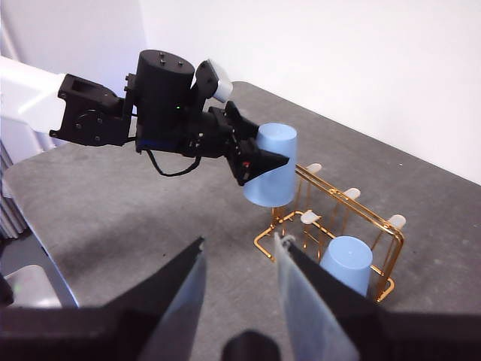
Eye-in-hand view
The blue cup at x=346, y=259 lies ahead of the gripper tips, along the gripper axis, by two hundred sixty-two millimetres.
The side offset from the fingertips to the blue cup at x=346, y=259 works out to one hundred twenty-seven millimetres to the right.
